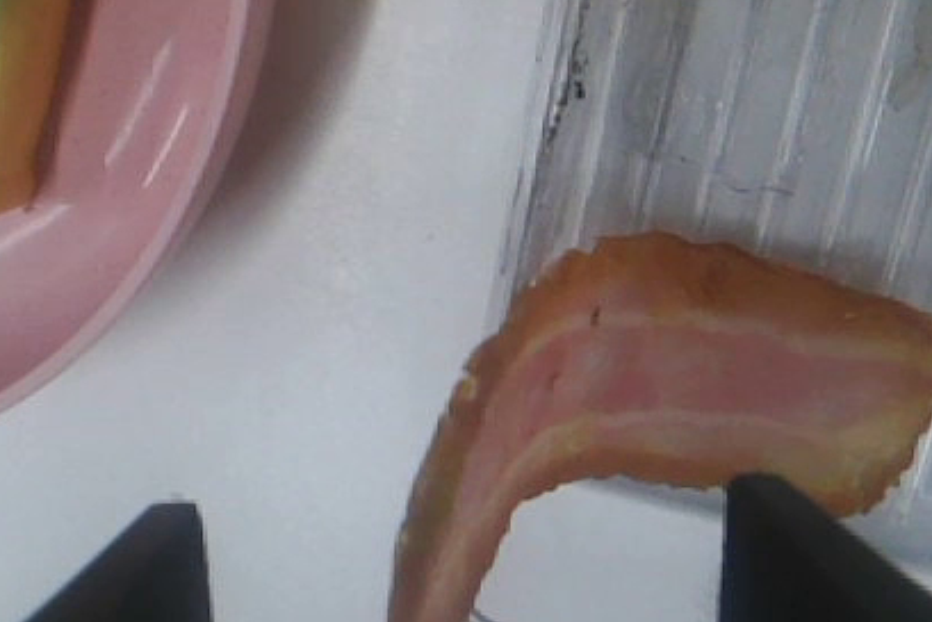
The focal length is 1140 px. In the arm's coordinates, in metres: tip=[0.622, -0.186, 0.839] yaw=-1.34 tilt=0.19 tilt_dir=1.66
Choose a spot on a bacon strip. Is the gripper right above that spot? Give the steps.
Bacon strip: at (664, 361)
Where the gripper would land: (476, 462)
Error right in the image ≈ 0.025 m
Error up in the image ≈ -0.008 m (measured parallel to the ground, though from here the point appears above the landing spot)
Image right, in the arm's axes = (cos(yaw), sin(yaw)) = (cos(-1.34), sin(-1.34)) = (0.229, -0.973)
Image up, in the arm's axes = (-sin(yaw), cos(yaw)) = (0.973, 0.229)
Move = error right × image right + error up × image up = 0.025 × (0.229, -0.973) + (-0.008) × (0.973, 0.229) = (-0.002, -0.026) m
Goal = tip + move = (0.622, -0.186) + (-0.002, -0.026) = (0.620, -0.212) m
Length of the move = √((-0.002)² + (-0.026)²) = 0.026 m
Lined up (within 0.02 m)? 0.026 ≥ 0.02, so no
